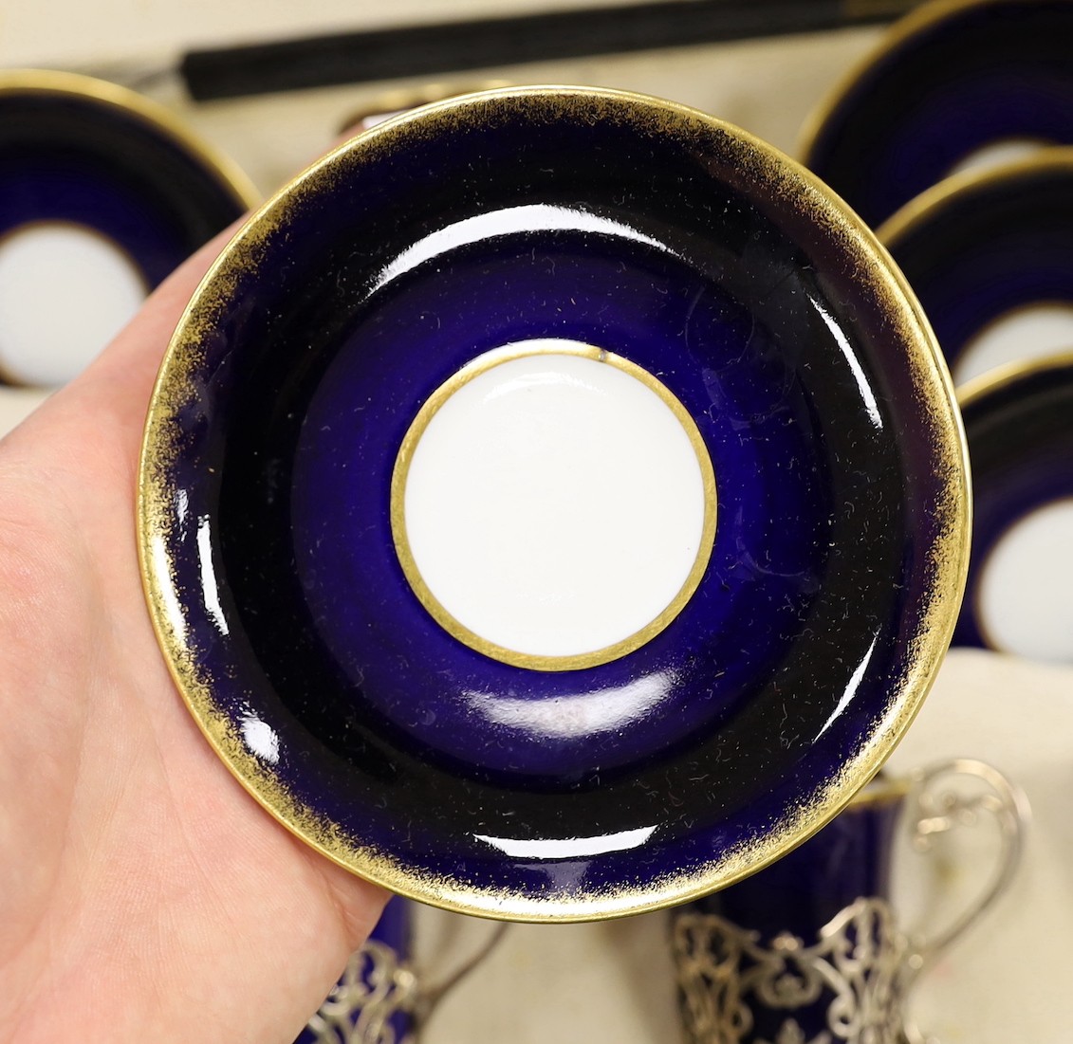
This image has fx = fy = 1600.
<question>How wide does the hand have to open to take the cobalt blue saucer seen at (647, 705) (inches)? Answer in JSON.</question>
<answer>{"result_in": 4.5}</answer>
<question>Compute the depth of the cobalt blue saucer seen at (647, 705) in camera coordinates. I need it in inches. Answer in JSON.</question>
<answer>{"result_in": 9.0}</answer>
